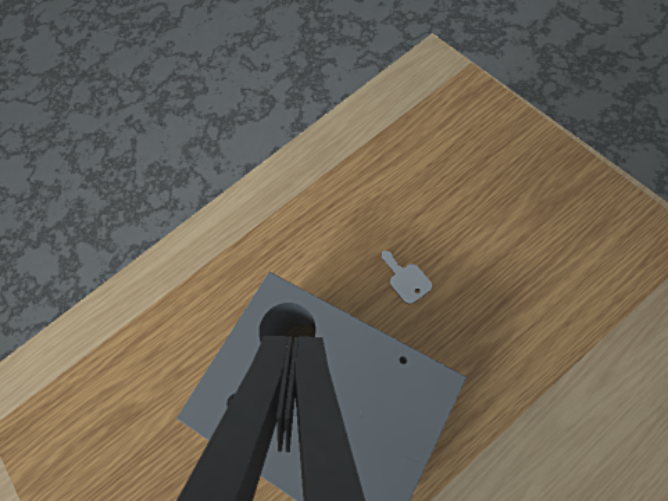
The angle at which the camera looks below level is 68°.
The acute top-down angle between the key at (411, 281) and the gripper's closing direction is 53°.
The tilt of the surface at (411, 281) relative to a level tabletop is 1°.
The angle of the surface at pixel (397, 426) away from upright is 90°.
